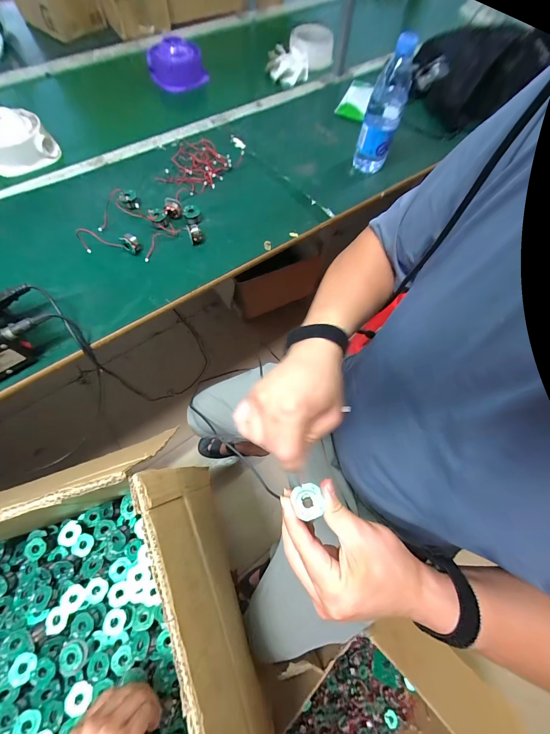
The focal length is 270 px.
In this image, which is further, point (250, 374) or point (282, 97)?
point (282, 97)

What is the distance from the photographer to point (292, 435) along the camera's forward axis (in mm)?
230

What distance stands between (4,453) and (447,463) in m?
1.423

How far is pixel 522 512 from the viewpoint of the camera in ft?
0.732

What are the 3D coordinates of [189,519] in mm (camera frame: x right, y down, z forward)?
(-117, 209, 376)

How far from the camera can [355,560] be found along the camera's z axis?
0.226 metres

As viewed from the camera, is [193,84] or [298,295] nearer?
[193,84]

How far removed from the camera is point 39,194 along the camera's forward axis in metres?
0.556

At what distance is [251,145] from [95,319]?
547 mm

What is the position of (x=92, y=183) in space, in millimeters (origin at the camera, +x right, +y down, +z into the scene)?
(-390, -392, 585)

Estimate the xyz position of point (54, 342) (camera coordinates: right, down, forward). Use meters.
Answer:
(-0.349, -0.039, 0.432)

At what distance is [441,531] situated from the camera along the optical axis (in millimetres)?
328

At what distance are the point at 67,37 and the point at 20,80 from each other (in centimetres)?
18.5

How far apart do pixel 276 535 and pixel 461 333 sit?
1.082 metres

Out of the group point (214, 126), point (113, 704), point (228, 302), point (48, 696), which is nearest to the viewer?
point (113, 704)

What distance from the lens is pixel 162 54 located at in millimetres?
711

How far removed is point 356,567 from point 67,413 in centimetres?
132.3

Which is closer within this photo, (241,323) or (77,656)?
(77,656)

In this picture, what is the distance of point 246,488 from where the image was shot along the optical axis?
1.117 metres

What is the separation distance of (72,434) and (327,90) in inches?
61.01

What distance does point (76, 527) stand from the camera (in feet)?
1.528

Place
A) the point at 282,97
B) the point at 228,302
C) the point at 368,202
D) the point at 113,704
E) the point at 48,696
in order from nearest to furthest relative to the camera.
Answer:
the point at 113,704 < the point at 48,696 < the point at 368,202 < the point at 282,97 < the point at 228,302

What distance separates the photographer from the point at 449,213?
0.267 m
